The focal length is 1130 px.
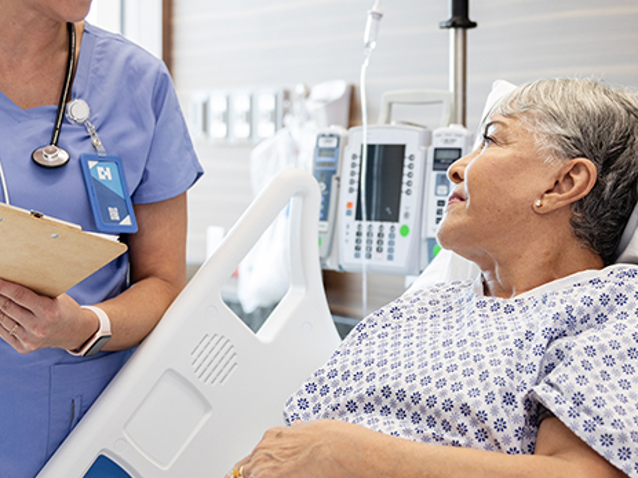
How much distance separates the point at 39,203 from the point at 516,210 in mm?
614

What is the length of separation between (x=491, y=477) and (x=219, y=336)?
594mm

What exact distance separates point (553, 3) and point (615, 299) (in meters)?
1.28

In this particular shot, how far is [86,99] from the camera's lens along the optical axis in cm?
154

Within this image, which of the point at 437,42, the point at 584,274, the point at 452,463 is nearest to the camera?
the point at 452,463

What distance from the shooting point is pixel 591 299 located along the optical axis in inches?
52.2

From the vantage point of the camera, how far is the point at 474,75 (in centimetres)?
268

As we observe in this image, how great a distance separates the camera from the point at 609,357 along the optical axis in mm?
1238

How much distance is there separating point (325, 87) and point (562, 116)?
161 centimetres

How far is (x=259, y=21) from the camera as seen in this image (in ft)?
10.9

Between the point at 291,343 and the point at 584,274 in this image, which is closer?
the point at 584,274

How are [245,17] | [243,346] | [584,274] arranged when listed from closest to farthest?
[584,274] → [243,346] → [245,17]

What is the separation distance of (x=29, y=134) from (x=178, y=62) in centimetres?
224

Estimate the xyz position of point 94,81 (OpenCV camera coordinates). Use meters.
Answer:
(-0.31, -0.22, 1.56)

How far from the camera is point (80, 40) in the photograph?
5.13 feet

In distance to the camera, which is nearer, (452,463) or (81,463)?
(452,463)

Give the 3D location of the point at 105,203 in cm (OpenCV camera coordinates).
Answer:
(-29, -5, 150)

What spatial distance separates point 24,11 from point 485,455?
83cm

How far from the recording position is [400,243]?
247 centimetres

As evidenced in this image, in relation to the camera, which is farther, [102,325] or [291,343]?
[291,343]

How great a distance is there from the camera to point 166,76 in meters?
1.61

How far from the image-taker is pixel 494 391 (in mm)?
1288

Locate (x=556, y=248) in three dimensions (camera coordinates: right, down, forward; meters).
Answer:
(0.30, 0.01, 1.46)
